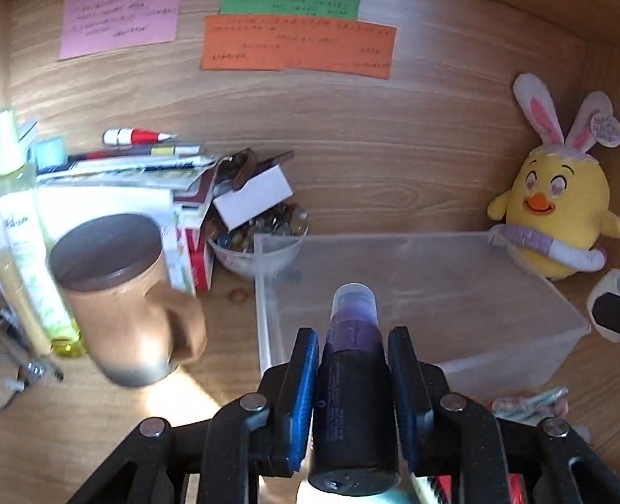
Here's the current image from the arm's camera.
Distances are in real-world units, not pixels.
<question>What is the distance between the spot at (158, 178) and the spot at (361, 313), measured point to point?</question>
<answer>About 20.0 cm, straight-line.</answer>
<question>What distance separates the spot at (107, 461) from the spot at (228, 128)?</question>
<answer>Around 34.7 cm, point to point.</answer>
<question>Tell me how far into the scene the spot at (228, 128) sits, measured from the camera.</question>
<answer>That's 35.0 cm.</answer>
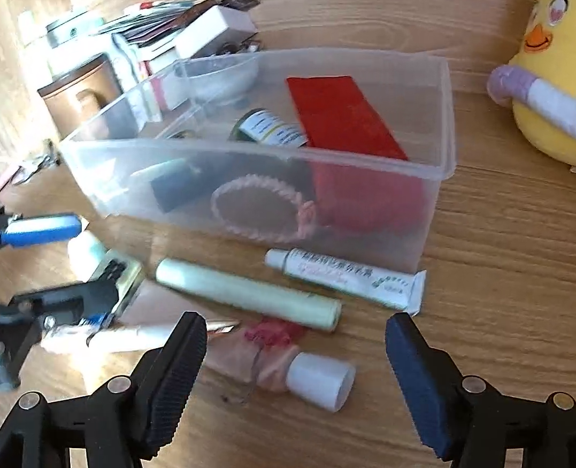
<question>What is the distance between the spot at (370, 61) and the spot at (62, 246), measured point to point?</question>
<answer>About 30.1 cm, straight-line.</answer>
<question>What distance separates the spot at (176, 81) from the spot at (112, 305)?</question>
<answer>Around 24.6 cm, point to point.</answer>
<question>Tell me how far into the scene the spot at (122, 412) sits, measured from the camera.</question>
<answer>That's 6.2 cm.</answer>
